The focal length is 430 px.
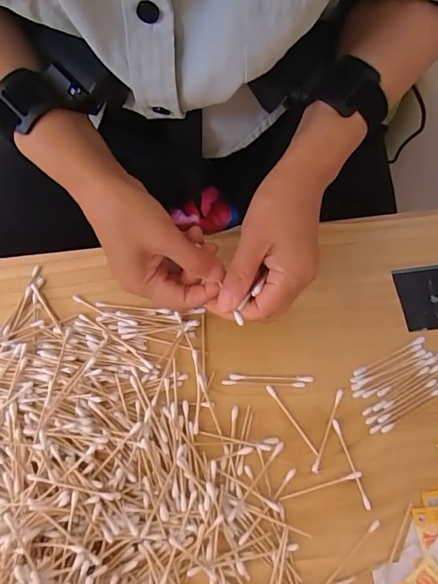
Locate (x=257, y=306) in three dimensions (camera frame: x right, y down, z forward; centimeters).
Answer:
(2.7, 1.0, 30.0)

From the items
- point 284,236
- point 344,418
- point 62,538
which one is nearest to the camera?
point 284,236

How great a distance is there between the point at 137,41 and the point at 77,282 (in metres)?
0.231

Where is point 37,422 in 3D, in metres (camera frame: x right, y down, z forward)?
(-0.157, 0.113, 0.368)

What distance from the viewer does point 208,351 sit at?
386 mm

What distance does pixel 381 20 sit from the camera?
0.304 m

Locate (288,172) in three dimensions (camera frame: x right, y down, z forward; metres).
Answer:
(0.049, -0.084, 0.299)

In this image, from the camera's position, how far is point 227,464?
35.6cm

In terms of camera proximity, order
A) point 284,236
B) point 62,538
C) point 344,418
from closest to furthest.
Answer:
point 284,236 → point 62,538 → point 344,418

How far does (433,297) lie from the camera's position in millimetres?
397

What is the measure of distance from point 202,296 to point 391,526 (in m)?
0.238

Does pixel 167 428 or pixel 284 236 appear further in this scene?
pixel 167 428

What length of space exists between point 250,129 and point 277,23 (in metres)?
0.150

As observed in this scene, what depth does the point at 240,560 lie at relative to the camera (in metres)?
0.328

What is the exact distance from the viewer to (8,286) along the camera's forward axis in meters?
0.417

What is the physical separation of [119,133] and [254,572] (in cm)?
37.2

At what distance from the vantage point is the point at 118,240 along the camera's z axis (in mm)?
291

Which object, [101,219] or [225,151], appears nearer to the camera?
[101,219]

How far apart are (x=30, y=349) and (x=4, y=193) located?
0.200 m

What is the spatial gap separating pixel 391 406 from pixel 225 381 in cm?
14.4

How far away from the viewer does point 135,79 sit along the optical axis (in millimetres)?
270

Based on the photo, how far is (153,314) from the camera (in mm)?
396

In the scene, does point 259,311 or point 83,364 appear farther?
point 83,364
